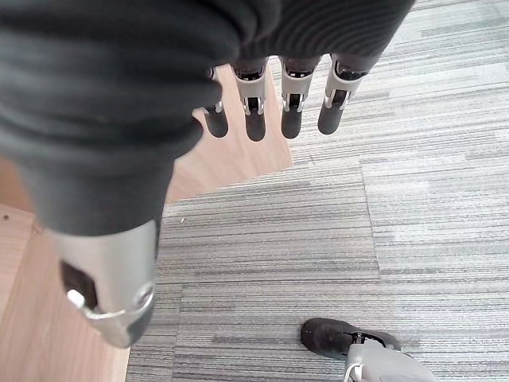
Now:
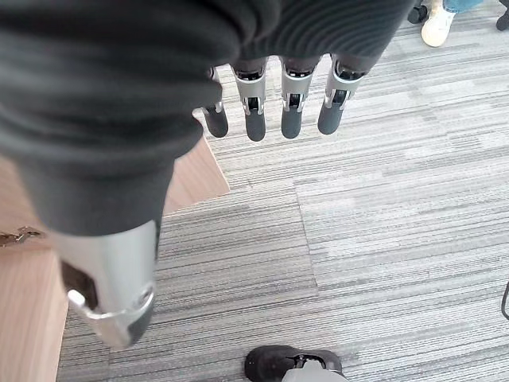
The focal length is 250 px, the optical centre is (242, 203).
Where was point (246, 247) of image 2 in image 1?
[305, 224]
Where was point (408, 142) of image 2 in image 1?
[501, 122]
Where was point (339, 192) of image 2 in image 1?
[412, 174]
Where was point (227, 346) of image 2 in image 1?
[284, 312]
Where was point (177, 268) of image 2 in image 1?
[238, 237]
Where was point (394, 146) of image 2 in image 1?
[483, 125]
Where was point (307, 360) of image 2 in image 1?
[366, 338]
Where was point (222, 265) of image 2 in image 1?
[280, 238]
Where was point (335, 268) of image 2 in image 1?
[400, 254]
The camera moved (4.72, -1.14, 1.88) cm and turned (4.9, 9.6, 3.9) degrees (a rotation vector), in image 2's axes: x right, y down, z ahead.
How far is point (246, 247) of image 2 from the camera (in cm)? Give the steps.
In image 1: (305, 224)
Lens distortion: small
With the camera's turn undone = (305, 224) rotated by (-4.9, -9.6, -3.9) degrees = (264, 242)
Shift in x = 264 - 246 = 18 px
Pixels from centre = 264 - 242 = 22 px
Depth = (focal length * move right - pixels from centre * move ahead) / shift = (250 * 4.72 - 22 * 1.88) / 18 = (1180 - 41.36) / 18 = 1138.64 / 18 = 63.3 cm
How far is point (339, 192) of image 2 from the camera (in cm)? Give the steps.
In image 1: (412, 174)
Lens distortion: small
With the camera's turn undone = (412, 174) rotated by (-4.9, -9.6, -3.9) degrees = (354, 188)
Shift in x = 354 - 339 = 15 px
Pixels from centre = 354 - 242 = 112 px
Depth = (focal length * move right - pixels from centre * move ahead) / shift = (250 * 4.72 - 112 * 1.88) / 15 = (1180 - 210.56) / 15 = 969.44 / 15 = 64.6 cm
